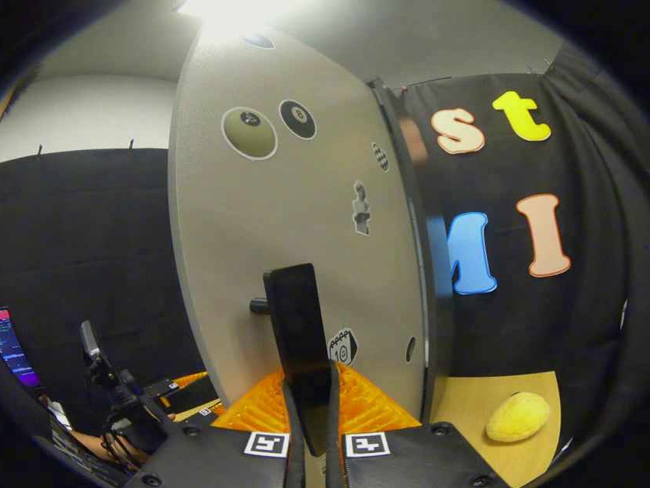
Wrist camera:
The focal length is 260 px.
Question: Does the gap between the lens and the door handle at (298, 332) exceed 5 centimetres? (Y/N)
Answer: Y

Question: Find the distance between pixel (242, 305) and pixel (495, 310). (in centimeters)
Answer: Approx. 81.2 centimetres

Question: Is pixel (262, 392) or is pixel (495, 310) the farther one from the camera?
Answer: Pixel (495, 310)

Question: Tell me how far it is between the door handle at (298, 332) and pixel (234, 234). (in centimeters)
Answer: Approx. 6.6 centimetres

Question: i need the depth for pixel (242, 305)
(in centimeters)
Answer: Approx. 11.9 centimetres

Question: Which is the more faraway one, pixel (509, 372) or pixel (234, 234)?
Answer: Pixel (509, 372)

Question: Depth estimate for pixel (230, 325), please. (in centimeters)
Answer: Approx. 11.0 centimetres

